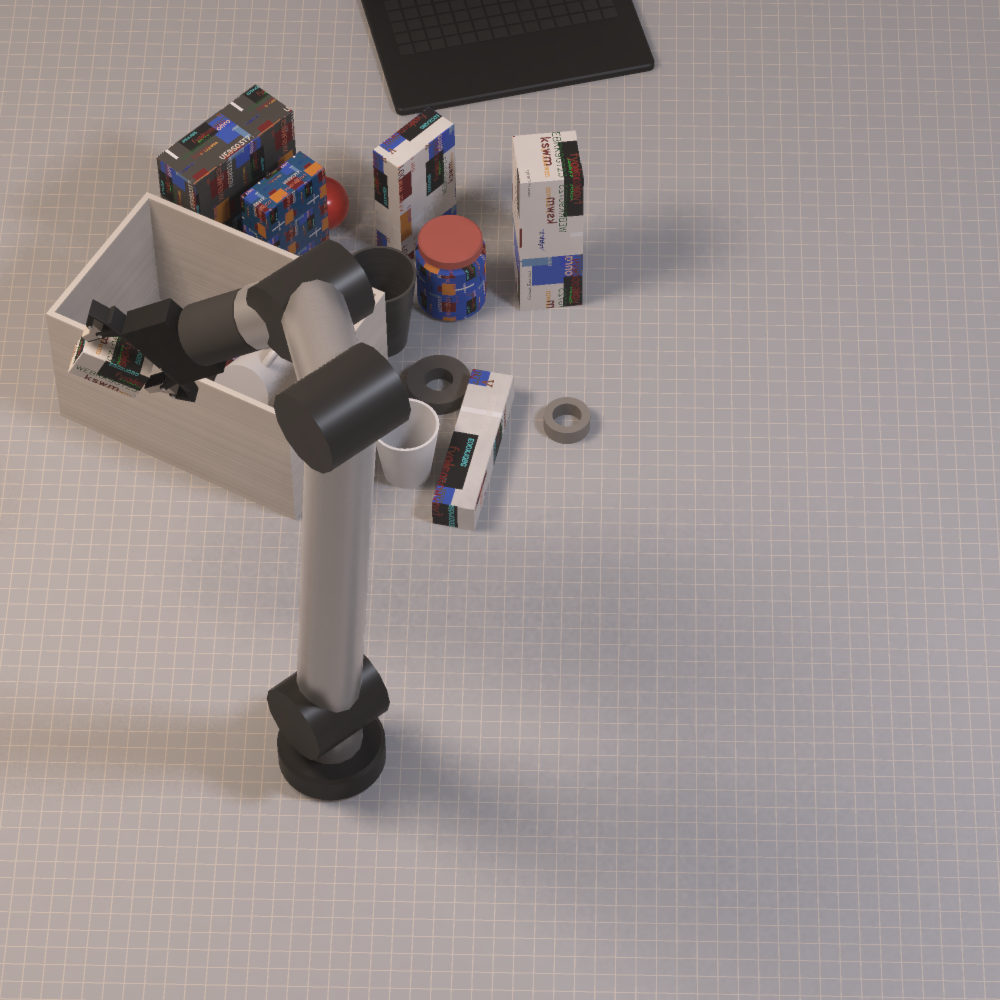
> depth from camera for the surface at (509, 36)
15.9 ft.
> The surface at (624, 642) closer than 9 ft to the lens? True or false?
False.
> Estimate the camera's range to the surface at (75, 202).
15.4 ft.
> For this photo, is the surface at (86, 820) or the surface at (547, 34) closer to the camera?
The surface at (86, 820).
